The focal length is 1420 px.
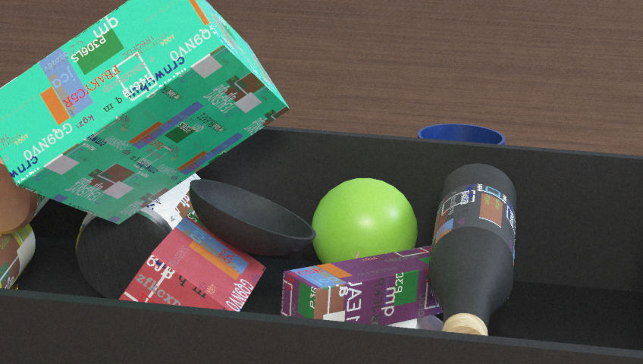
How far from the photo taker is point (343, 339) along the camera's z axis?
2.708ft

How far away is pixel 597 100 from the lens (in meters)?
1.807

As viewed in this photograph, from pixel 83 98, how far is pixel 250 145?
0.323 m

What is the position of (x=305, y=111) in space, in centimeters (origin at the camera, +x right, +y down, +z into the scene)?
(-2.0, -8.4, 170.5)

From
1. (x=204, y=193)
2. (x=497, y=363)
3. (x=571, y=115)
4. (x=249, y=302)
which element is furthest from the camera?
(x=571, y=115)

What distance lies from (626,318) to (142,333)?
46.4 cm

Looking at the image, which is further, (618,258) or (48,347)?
(618,258)

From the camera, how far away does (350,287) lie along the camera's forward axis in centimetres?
101.8

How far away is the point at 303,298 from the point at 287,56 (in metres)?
0.993

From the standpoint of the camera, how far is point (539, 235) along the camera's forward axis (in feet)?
3.928

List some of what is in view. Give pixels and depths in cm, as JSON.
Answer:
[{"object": "box", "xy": [133, 107], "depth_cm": 89.7}]

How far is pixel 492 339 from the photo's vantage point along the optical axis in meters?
0.817

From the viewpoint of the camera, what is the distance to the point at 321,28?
2152 mm

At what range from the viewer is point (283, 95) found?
1775 millimetres

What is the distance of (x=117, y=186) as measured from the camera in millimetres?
1015

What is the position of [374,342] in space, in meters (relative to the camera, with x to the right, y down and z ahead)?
(0.031, 0.093, 0.823)

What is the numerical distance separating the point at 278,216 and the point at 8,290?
0.278m

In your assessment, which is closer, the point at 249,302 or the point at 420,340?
the point at 420,340
